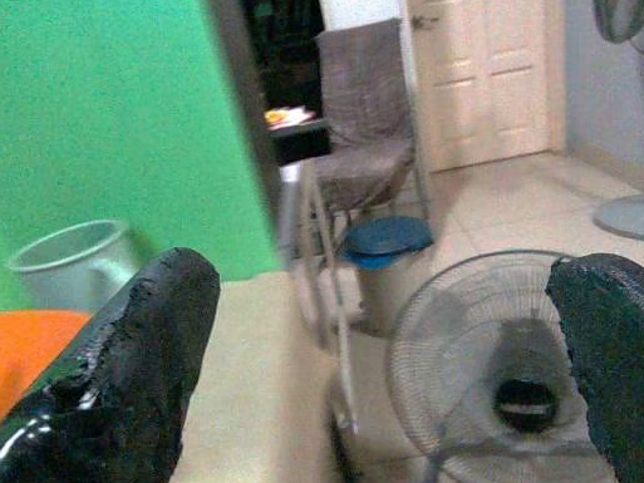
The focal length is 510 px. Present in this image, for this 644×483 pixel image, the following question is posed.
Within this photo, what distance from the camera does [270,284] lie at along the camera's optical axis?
1.541ft

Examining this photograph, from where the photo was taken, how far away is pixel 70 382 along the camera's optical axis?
0.203ft

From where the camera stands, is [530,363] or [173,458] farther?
[530,363]

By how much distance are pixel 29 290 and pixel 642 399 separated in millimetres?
402

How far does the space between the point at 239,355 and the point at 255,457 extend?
98 mm

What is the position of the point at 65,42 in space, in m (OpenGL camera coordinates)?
(-0.196, 0.154, -0.399)

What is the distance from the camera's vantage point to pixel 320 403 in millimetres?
420

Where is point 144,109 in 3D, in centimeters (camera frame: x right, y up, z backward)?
(-14.1, 10.6, -41.3)

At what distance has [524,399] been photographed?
29.56 inches

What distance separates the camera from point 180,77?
0.401 meters

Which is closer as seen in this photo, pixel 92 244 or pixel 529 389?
pixel 92 244

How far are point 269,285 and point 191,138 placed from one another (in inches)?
5.71

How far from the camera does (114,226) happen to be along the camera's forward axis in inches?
17.42

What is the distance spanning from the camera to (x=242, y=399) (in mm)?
346

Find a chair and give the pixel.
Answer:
(363, 123)

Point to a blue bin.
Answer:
(388, 244)

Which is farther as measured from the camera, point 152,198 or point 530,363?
point 530,363

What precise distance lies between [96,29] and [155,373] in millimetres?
397

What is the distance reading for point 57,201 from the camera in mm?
450
